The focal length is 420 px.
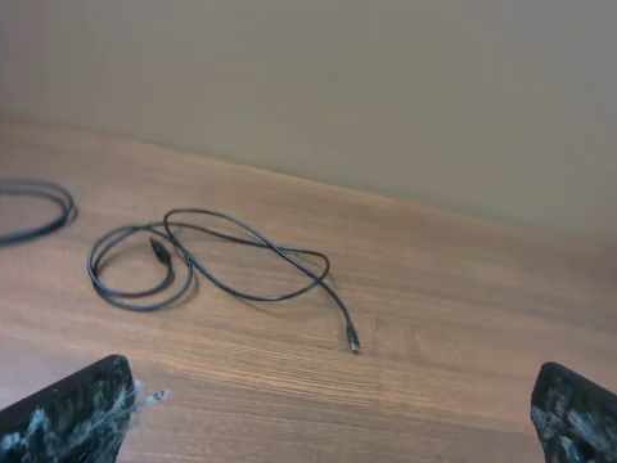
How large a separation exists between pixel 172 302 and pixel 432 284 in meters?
0.265

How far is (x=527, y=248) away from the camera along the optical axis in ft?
1.894

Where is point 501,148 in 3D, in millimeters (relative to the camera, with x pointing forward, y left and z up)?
(595, -286, 122)

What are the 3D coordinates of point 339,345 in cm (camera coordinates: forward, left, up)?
(34.5, -2.7, -9.5)

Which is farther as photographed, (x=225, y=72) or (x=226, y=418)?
(x=225, y=72)

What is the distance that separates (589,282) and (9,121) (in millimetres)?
805

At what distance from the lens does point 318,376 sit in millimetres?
313

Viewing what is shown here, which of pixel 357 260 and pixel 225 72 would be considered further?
pixel 225 72

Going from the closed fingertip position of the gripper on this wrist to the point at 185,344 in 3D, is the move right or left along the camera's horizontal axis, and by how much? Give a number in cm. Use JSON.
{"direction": "left", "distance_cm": 9.7}

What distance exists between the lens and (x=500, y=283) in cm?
47.8

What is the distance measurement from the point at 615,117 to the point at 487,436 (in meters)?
0.513

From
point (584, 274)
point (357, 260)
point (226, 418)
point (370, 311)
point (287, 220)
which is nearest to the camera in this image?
point (226, 418)

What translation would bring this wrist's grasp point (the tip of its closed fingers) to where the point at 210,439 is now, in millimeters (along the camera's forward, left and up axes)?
(163, 66, -93)

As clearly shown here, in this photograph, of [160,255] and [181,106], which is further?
[181,106]

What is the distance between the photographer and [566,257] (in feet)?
1.883

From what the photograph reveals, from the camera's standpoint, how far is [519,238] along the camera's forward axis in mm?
597

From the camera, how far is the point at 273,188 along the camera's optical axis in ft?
1.879

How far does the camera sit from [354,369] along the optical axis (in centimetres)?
32.5

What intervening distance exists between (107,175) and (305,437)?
39.3 cm

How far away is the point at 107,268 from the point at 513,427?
0.356 metres

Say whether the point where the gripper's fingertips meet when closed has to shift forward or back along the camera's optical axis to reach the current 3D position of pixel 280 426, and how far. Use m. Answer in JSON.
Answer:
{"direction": "forward", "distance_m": 0.178}

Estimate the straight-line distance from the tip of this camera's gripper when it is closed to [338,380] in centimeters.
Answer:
23.3

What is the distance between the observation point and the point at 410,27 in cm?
52.7

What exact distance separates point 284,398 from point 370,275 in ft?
0.606

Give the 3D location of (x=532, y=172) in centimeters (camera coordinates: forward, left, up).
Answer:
(60.9, -34.1, 8.9)

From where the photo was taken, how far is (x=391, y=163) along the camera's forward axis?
62.0cm

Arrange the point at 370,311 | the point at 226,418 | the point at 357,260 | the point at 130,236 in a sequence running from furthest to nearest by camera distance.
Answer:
the point at 357,260, the point at 130,236, the point at 370,311, the point at 226,418
